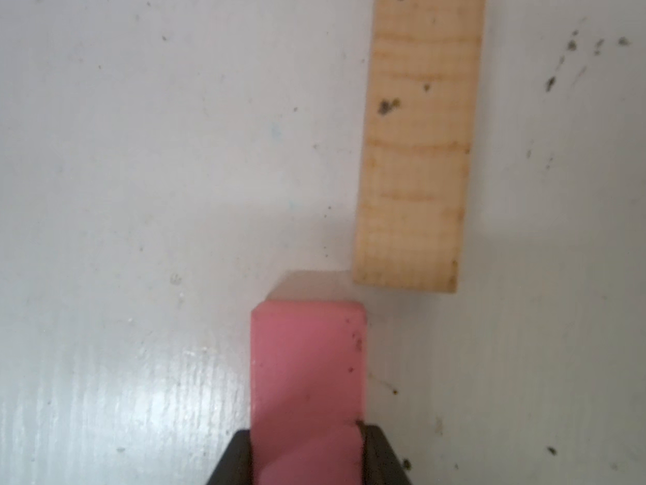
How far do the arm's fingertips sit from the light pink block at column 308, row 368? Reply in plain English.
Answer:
The gap is 1.1 inches.
